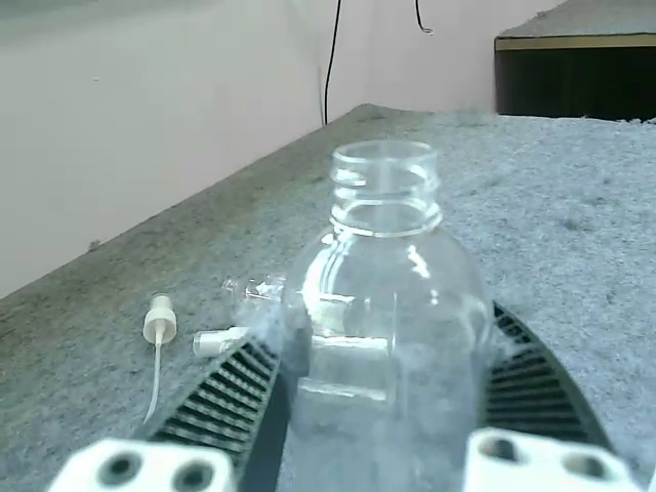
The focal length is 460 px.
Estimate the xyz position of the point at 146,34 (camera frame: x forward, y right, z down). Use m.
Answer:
(0.476, -0.186, -0.218)

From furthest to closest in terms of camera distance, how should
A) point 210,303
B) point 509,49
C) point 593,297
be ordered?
point 509,49 > point 210,303 > point 593,297

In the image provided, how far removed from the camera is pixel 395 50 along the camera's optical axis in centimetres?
80.8

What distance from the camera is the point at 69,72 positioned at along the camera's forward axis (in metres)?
0.429

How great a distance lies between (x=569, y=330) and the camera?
0.284 meters

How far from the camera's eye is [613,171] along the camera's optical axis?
442 mm

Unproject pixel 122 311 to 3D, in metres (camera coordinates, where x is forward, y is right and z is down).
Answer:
(0.381, -0.169, 0.053)

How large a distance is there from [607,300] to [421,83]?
2.264 feet

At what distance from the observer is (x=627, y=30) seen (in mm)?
950

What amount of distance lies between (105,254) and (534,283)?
0.397 m

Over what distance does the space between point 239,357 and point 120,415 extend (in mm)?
220

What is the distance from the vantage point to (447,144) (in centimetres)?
56.9

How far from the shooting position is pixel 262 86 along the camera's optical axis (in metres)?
0.606

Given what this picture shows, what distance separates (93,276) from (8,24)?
8.87 inches

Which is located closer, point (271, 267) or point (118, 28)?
point (271, 267)

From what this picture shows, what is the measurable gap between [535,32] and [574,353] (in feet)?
3.438

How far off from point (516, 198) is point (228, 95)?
1.168 feet

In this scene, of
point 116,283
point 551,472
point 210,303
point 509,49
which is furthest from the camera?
point 509,49

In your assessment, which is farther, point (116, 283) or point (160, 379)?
point (116, 283)

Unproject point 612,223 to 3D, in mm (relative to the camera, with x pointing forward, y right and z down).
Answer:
(370, 227, -18)

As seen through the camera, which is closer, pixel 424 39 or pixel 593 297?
pixel 593 297

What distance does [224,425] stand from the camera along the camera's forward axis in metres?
0.092

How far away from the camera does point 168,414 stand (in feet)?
0.295
